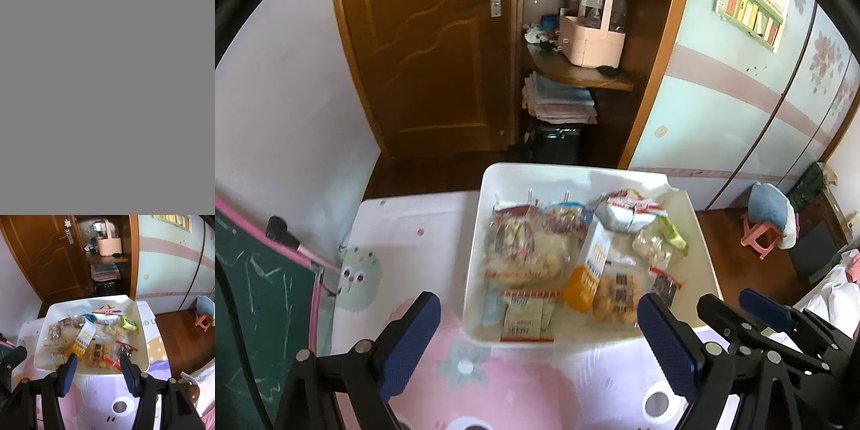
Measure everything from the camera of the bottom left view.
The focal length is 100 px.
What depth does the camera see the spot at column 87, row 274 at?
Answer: 120.4 cm
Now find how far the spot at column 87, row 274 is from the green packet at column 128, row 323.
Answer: 116.1 cm
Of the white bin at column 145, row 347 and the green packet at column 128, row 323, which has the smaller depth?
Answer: The white bin
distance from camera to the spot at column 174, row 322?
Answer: 111.9 cm
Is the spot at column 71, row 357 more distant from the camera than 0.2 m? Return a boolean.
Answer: False
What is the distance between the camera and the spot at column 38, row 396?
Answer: 22.8 cm
